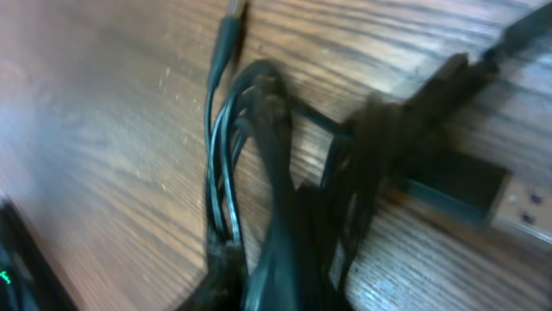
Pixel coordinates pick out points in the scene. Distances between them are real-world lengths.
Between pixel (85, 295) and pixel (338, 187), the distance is 311 mm.
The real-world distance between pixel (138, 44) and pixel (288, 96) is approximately 137 mm.
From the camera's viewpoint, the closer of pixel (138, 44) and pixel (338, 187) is pixel (338, 187).
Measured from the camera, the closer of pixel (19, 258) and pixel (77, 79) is pixel (77, 79).
